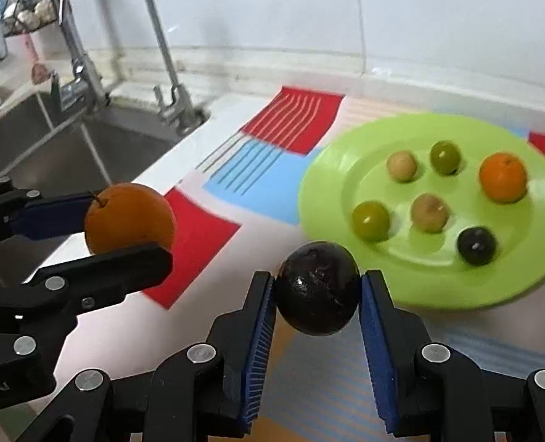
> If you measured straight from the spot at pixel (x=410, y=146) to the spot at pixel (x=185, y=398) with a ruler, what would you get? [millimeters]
314
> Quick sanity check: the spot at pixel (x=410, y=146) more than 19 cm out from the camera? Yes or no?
yes
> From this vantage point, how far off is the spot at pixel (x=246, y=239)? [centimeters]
30.3
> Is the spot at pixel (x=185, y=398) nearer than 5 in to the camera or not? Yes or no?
yes
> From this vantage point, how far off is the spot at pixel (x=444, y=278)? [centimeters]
22.6
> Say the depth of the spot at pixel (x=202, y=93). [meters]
0.530
